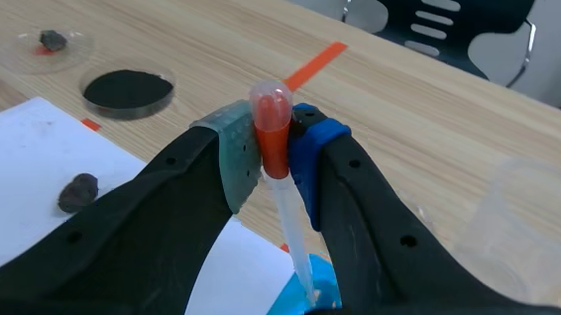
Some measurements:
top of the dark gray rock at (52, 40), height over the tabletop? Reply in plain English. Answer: Its top is 19 mm up.
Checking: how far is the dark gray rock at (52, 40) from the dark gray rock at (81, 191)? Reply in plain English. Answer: Around 230 mm.
